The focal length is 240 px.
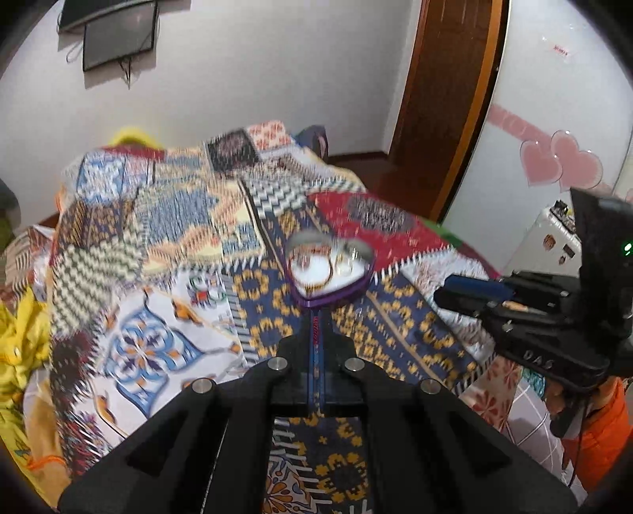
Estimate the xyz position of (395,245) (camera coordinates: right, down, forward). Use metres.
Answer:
(0.104, -0.013, 0.314)

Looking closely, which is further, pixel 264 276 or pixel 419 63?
pixel 419 63

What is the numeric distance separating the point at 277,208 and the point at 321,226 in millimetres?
81

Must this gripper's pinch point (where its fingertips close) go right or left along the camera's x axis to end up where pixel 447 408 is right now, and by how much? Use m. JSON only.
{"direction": "right", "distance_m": 0.039}

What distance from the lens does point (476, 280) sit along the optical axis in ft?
0.540

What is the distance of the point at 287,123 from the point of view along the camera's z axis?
1.456 metres

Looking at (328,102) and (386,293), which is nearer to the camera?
(386,293)

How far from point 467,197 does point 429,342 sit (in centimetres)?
113.6

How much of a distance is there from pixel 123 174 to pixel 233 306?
1.604 ft

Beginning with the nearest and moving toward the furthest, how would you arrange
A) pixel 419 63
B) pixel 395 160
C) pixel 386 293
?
pixel 386 293 → pixel 419 63 → pixel 395 160

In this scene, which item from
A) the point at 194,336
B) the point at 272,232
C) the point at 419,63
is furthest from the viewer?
the point at 419,63

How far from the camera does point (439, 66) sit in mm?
1276

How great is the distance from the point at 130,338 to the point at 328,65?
5.835ft

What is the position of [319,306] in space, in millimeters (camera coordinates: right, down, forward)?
(2, 49, 229)

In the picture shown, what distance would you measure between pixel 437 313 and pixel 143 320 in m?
0.299

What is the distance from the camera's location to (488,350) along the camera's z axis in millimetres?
197

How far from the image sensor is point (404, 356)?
0.673ft

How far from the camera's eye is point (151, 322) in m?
0.185

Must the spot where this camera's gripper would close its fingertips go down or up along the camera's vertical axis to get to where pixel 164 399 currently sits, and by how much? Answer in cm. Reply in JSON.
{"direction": "down", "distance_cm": 7.2}

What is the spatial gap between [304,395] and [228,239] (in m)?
0.273

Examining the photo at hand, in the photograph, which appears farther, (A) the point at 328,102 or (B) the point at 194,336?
(A) the point at 328,102

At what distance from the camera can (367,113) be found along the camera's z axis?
1.758 metres

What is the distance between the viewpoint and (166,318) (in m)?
0.197

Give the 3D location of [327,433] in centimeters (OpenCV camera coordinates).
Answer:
(0.8, 13.5, 14.7)

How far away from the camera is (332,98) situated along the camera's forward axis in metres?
1.493

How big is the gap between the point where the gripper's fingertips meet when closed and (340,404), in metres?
0.066

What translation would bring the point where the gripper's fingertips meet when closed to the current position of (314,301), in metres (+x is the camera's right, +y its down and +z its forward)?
(-0.003, 0.008, 0.093)
